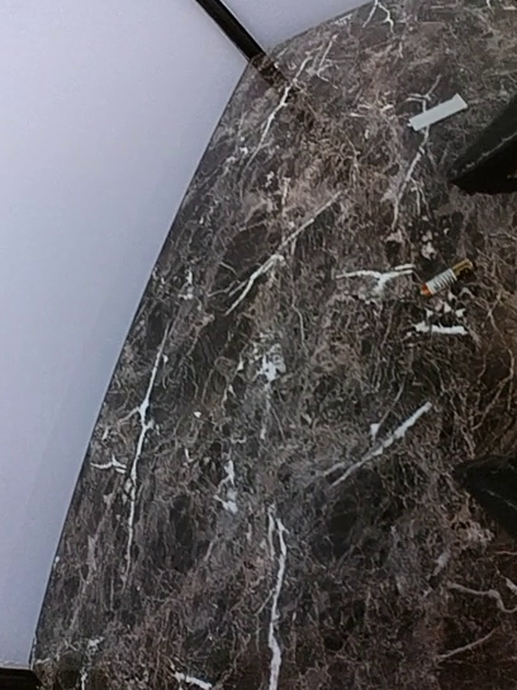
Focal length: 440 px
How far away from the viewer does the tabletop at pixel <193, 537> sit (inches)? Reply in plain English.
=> It's roughly 13 inches from the lens.
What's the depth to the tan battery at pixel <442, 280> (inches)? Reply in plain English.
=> Roughly 11 inches from the viewpoint.
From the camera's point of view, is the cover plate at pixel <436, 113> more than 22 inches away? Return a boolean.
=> False
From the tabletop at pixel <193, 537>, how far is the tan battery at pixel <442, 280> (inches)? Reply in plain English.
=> They're about 11 inches apart.
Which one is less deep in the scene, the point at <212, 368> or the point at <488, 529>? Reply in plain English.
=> The point at <488, 529>, by the look of it.
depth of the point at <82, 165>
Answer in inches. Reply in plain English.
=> I'd estimate 20 inches.
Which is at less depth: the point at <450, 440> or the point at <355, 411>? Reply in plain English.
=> I'd say the point at <450, 440>.
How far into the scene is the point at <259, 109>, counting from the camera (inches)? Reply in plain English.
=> About 24 inches.
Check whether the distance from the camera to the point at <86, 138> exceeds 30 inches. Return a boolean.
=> False
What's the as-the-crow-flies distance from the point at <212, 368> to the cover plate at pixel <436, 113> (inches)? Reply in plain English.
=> Just about 13 inches.
